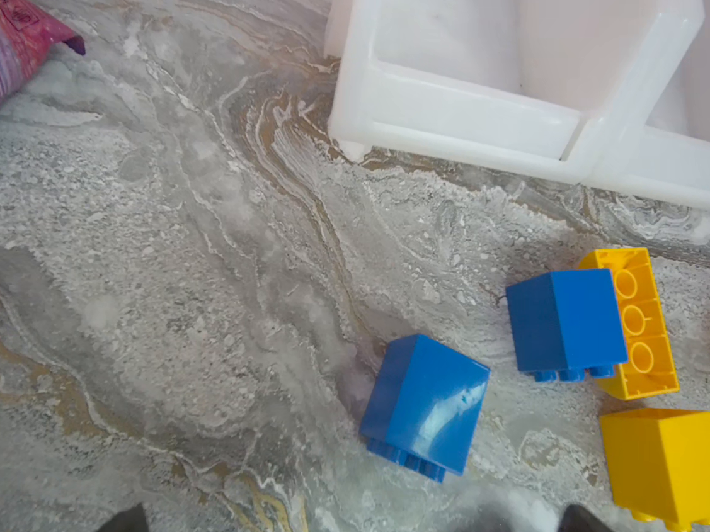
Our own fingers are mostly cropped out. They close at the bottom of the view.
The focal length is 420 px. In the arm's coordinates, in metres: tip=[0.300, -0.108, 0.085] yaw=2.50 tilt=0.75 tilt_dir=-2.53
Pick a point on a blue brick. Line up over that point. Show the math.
Blue brick: at (424, 405)
Spot straight below the gripper: (298, 472)
Gap right in the picture ≈ 0.039 m
Gap up in the picture ≈ 0.024 m
Picture right, in the arm's axes = (cos(yaw), sin(yaw)) = (cos(2.50), sin(2.50)) = (-0.801, 0.598)
Picture up, in the arm's axes = (-sin(yaw), cos(yaw)) = (-0.598, -0.801)
Move = gap right × picture right + gap up × picture up = 0.039 × (-0.801, 0.598) + 0.024 × (-0.598, -0.801) = (-0.046, 0.004) m
Target = tip + move = (0.300, -0.108) + (-0.046, 0.004) = (0.254, -0.104) m
Distance to move = √((-0.046)² + 0.004²) = 0.046 m
Already lined up (within 0.02 m)? 0.046 ≥ 0.02, so no
